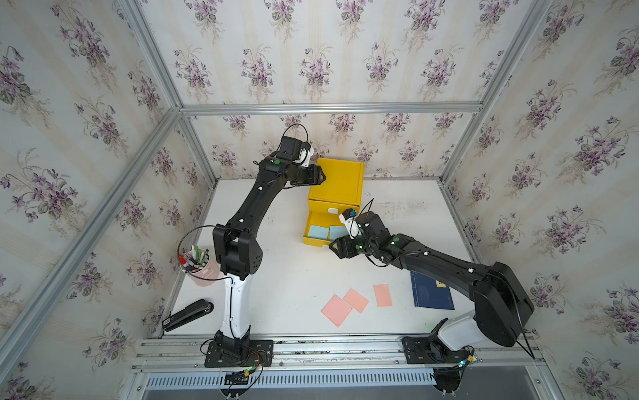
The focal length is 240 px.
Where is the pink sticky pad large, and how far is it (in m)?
(336, 309), 0.838 m
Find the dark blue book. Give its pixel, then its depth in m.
(427, 294), 0.860 m
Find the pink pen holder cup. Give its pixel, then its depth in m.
(187, 260), 0.835 m
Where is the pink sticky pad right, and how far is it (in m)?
(382, 293), 0.877 m
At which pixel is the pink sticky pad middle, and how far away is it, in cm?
(353, 298), 86.6 cm
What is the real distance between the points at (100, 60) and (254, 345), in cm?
90.4
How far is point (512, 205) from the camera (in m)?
0.886
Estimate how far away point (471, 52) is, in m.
0.846
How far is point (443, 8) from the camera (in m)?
0.754
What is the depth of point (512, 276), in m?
0.458
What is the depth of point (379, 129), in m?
1.069
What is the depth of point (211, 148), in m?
1.114
